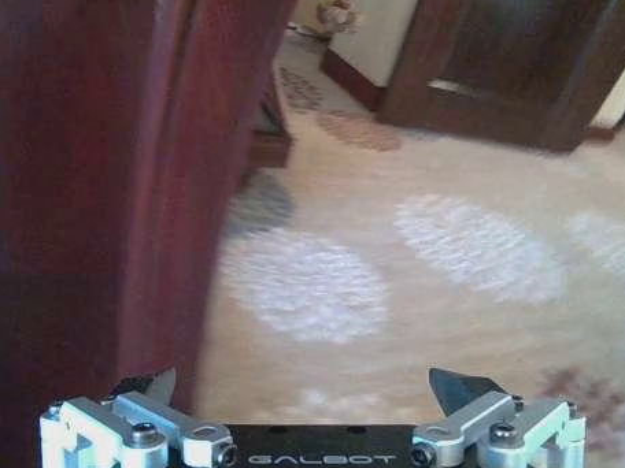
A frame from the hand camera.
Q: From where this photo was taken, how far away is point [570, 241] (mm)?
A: 1530 mm
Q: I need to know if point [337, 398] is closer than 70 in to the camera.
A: yes
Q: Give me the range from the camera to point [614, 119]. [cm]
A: 245 cm
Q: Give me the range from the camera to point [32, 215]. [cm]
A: 71 cm
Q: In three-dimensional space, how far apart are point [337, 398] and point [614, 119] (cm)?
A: 221 cm
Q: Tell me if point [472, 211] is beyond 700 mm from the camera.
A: yes
